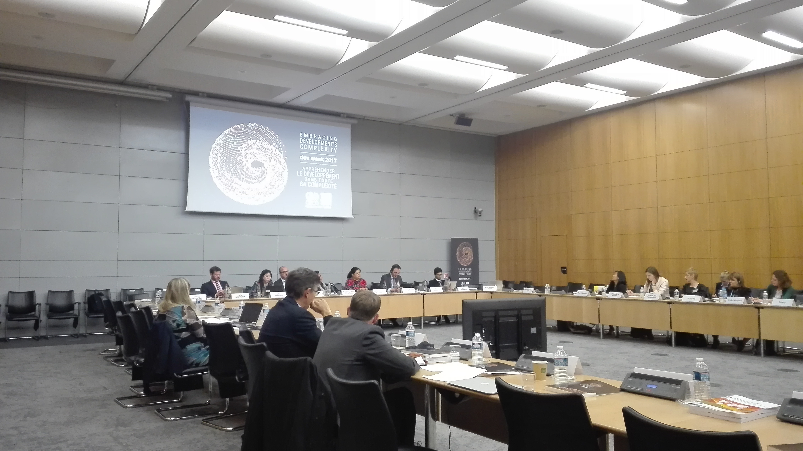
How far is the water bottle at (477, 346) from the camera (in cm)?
346.7
